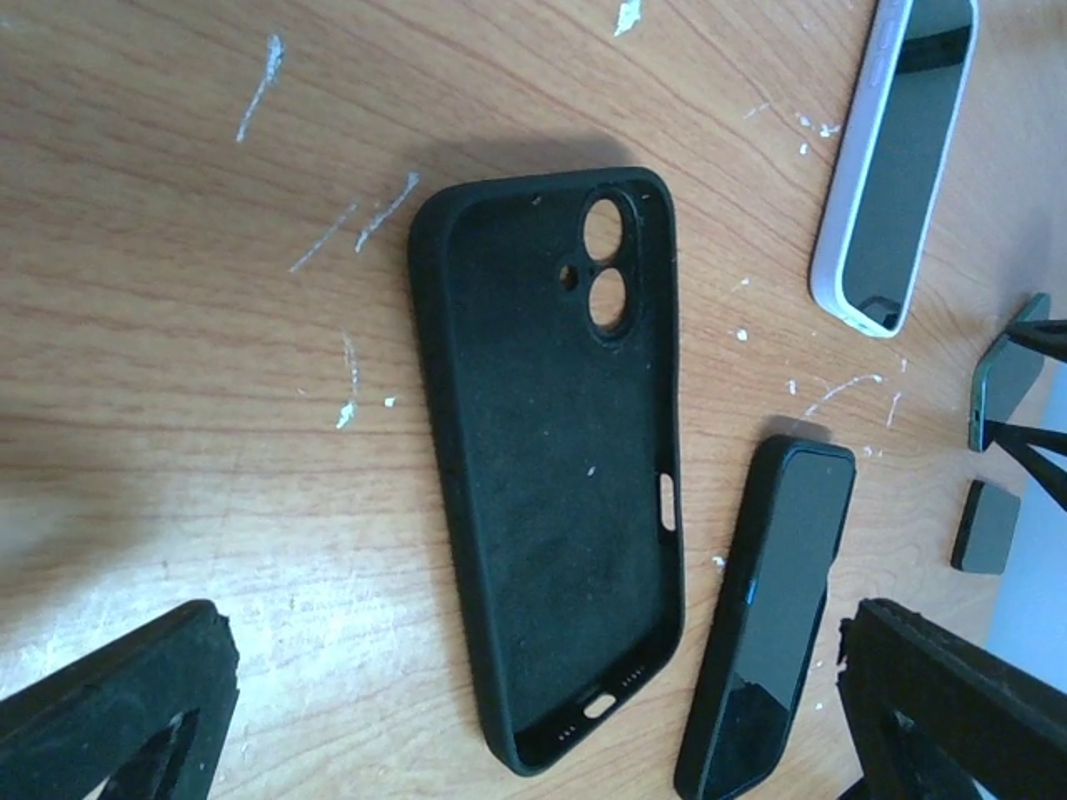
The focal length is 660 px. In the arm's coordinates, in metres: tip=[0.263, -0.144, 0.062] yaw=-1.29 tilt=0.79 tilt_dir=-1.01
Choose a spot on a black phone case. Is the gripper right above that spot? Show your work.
Black phone case: pixel (554, 409)
Spot straight below the gripper: (349, 527)
Offset right in the image ≈ 0.054 m
Offset up in the image ≈ 0.017 m
Image right, in the arm's axes = (cos(yaw), sin(yaw)) = (cos(-1.29), sin(-1.29)) = (0.277, -0.961)
Image up, in the arm's axes = (-sin(yaw), cos(yaw)) = (0.961, 0.277)
Move = offset right * image right + offset up * image up = 0.054 * (0.277, -0.961) + 0.017 * (0.961, 0.277) = (0.031, -0.047) m
Goal = tip + move = (0.263, -0.144) + (0.031, -0.047) = (0.294, -0.191) m
Distance to move = sqrt(0.031^2 + (-0.047)^2) = 0.056 m
Lined up (within 0.02 m)? 0.056 >= 0.02, so no
